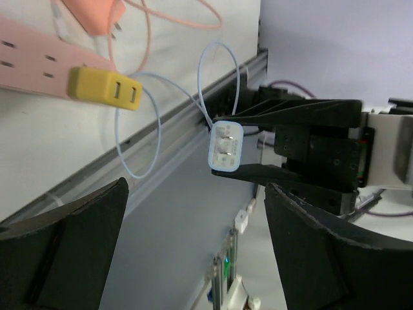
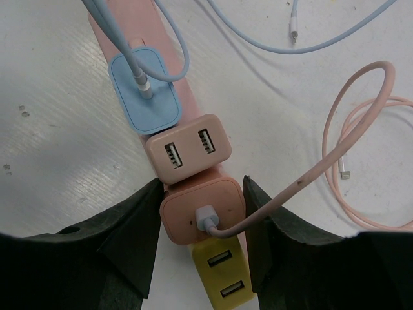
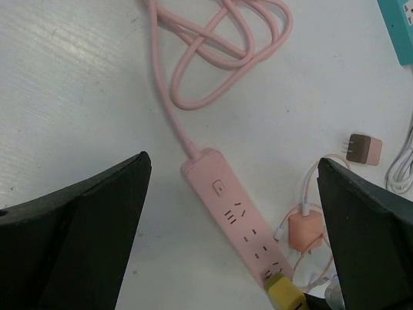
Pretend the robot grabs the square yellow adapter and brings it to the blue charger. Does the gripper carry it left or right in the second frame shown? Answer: left
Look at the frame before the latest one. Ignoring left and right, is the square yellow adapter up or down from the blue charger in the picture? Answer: down
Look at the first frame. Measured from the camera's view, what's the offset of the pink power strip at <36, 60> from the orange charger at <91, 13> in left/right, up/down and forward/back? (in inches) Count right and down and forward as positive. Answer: (-1.0, 2.1, -1.3)
